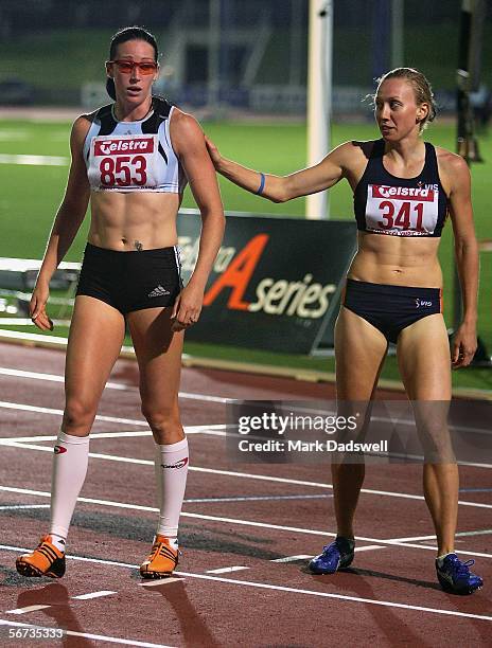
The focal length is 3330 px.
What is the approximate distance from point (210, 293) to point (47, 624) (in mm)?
18012

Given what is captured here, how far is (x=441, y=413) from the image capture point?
14.8 meters

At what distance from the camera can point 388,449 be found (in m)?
22.4

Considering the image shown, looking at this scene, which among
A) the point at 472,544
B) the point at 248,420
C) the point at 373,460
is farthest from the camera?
the point at 248,420

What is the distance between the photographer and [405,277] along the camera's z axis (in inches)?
589

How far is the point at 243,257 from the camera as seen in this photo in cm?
3087

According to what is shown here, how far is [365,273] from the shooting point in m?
15.0

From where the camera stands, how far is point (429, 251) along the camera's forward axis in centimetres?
1504

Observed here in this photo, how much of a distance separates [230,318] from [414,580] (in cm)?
1556

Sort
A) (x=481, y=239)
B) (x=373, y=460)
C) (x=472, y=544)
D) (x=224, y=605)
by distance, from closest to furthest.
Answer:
(x=224, y=605) → (x=472, y=544) → (x=373, y=460) → (x=481, y=239)

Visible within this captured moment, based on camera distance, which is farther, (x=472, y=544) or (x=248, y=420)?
(x=248, y=420)

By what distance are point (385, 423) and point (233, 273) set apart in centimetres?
693

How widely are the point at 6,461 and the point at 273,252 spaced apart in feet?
32.5

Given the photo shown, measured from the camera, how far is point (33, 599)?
1398 cm

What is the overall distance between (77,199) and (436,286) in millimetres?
1675

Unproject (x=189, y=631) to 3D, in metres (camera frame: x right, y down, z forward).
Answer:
(-0.22, 1.22, 13.20)

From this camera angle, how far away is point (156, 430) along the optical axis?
49.5 feet

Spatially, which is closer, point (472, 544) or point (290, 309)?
point (472, 544)

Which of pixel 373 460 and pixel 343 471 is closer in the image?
pixel 343 471

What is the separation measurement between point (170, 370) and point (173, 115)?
1139 mm

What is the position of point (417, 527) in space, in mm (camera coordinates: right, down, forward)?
(906, 1080, 17625)

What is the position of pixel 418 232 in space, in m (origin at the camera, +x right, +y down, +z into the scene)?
(0.77, -0.41, 14.89)

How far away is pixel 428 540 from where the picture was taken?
17016 millimetres
